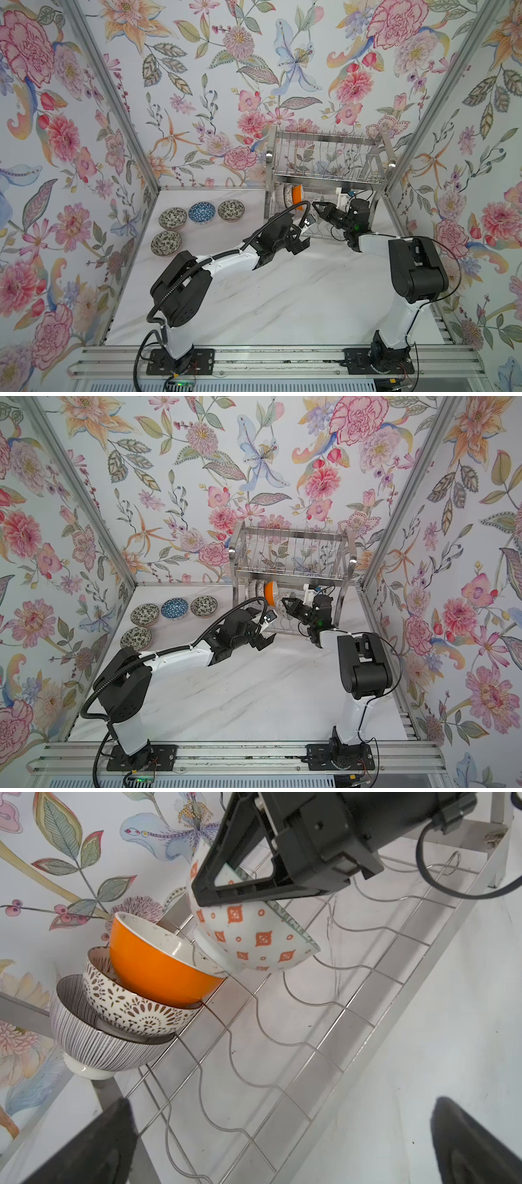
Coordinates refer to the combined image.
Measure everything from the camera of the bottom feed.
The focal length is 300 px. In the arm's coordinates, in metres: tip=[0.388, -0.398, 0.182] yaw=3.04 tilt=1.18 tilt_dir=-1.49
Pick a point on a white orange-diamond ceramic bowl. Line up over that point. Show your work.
White orange-diamond ceramic bowl: at (257, 942)
Going straight down, the gripper lands at: (378, 1165)
Error right in the image ≈ -0.030 m
Error up in the image ≈ 0.100 m
Image right, in the arm's axes = (cos(yaw), sin(yaw)) = (cos(3.04), sin(3.04)) = (-0.995, 0.101)
Image up, in the arm's axes = (-sin(yaw), cos(yaw)) = (-0.101, -0.995)
Move = error right × image right + error up × image up = -0.030 × (-0.995, 0.101) + 0.100 × (-0.101, -0.995) = (0.020, -0.103) m
Goal = tip + move = (0.388, -0.398) + (0.020, -0.103) = (0.408, -0.501) m
Distance to move = √(0.020² + (-0.103)²) = 0.105 m
Already lined up (within 0.02 m)? 0.105 ≥ 0.02, so no
